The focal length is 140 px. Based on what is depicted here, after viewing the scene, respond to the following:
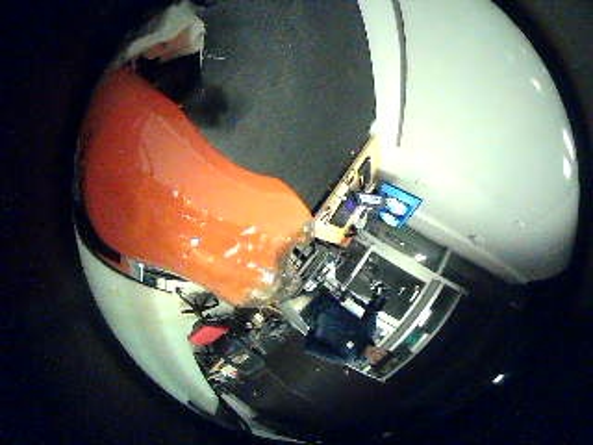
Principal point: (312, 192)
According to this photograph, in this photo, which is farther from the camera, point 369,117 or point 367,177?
point 367,177

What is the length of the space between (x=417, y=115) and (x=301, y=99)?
2.039 feet

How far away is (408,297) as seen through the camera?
1488 mm

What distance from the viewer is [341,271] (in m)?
1.939

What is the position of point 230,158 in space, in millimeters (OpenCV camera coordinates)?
(-200, -67, 265)

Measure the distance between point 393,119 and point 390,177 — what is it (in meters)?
0.550

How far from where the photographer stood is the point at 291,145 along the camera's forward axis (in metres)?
0.385

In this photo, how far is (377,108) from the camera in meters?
0.725

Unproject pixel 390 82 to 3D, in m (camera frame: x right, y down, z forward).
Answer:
(0.327, -0.527, 0.546)

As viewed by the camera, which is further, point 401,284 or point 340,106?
point 401,284

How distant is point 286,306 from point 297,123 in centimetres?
159.2

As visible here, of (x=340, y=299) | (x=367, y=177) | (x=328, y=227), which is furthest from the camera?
(x=340, y=299)

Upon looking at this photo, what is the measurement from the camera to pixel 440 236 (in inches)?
50.92

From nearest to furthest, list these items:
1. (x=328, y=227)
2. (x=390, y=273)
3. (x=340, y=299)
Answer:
1. (x=328, y=227)
2. (x=340, y=299)
3. (x=390, y=273)

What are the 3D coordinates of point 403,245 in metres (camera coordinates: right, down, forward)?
(1.022, 0.723, 1.596)

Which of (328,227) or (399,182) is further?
(399,182)

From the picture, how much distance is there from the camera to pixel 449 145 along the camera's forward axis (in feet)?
1.892

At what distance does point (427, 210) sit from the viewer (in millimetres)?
1140

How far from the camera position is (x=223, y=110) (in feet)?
0.692

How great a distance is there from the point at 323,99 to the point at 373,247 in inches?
70.46

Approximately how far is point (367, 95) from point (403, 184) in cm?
81.6

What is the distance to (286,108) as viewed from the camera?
319 millimetres

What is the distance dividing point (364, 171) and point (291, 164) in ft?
1.929
